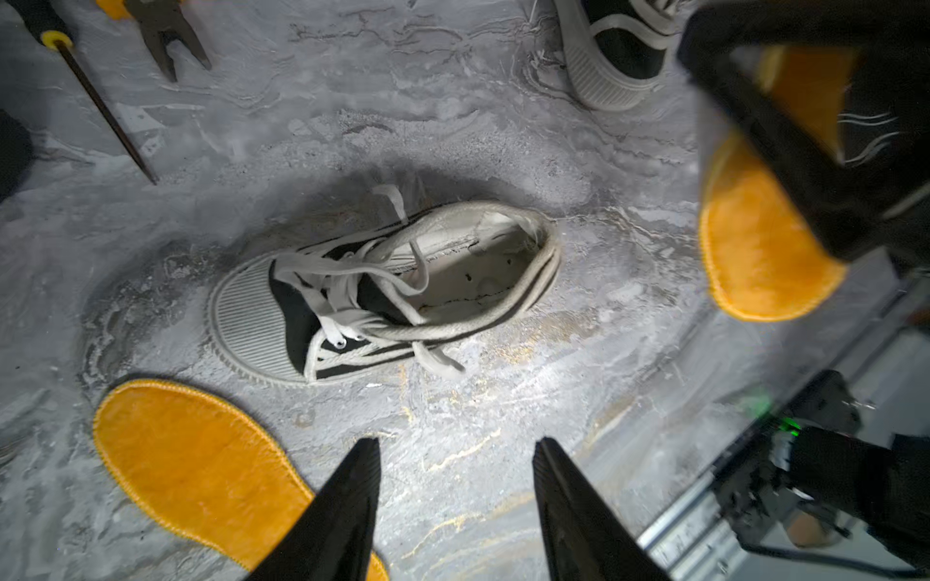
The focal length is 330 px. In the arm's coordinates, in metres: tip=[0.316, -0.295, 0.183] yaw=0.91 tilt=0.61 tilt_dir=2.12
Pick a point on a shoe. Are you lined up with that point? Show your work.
Shoe: pixel (317, 313)
Where the gripper would land, going straight down: (406, 363)
Error right in the image ≈ -0.056 m
Error up in the image ≈ 0.039 m
Image right, in the arm's axes = (cos(yaw), sin(yaw)) = (cos(0.91), sin(0.91)) = (0.614, 0.790)
Image up, in the arm's axes = (-sin(yaw), cos(yaw)) = (-0.790, 0.614)
Move = error right * image right + error up * image up = -0.056 * (0.614, 0.790) + 0.039 * (-0.790, 0.614) = (-0.065, -0.020) m
Target = tip + move = (0.316, -0.295) + (-0.065, -0.020) = (0.251, -0.315) m
Distance to move = sqrt((-0.065)^2 + (-0.020)^2) = 0.068 m
Lined up (within 0.02 m)? 0.068 >= 0.02, so no
